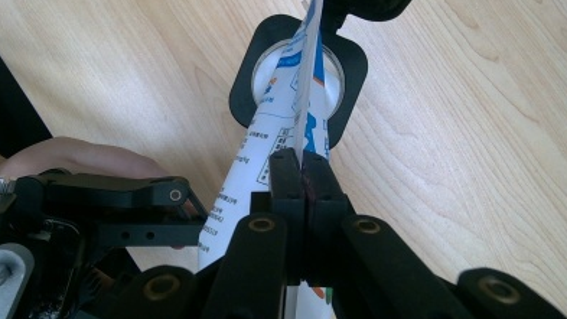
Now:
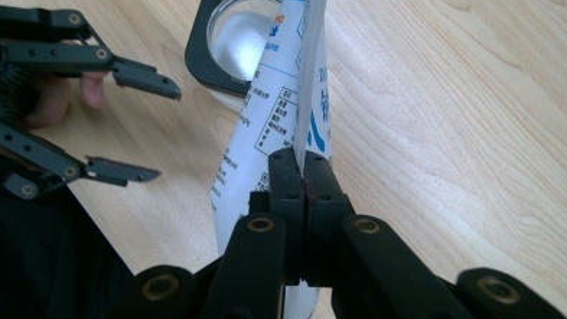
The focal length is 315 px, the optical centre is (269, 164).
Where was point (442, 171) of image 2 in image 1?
[452, 213]
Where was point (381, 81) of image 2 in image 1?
[405, 122]
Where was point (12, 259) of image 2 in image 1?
hidden
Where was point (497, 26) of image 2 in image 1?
[521, 79]
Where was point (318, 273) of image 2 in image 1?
on the gripper
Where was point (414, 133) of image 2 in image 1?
[431, 175]
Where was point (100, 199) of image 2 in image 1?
hidden
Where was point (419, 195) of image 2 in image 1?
[428, 234]
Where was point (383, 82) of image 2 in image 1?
[406, 124]
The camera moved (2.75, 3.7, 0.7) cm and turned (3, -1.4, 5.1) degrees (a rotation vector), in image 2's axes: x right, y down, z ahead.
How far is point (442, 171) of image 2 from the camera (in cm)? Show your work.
Match in image 1: (452, 213)
Lens distortion: small
Corrected for the turn = (452, 213) rotated by (-3, 1.4, -5.1) degrees = (469, 214)
Parallax in y = 214 - 171 = 43 px
Pixels from centre = 214 - 164 = 50 px
Depth = (focal length × move down - pixels from centre × move ahead) / parallax = (315 × 3.7 - 50 × 0.7) / 43 = (1165.5 - 35) / 43 = 1130.5 / 43 = 26.3 cm
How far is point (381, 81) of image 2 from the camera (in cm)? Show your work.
Match in image 1: (405, 122)
Lens distortion: small
Corrected for the turn = (405, 122) rotated by (-3, 1.4, -5.1) degrees = (410, 126)
Parallax in y = 126 - 81 = 45 px
Pixels from centre = 126 - 164 = -38 px
Depth = (focal length × move down - pixels from centre × move ahead) / parallax = (315 × 3.7 - (-38) × 0.7) / 45 = (1165.5 - (-26.6)) / 45 = 1192.1 / 45 = 26.5 cm
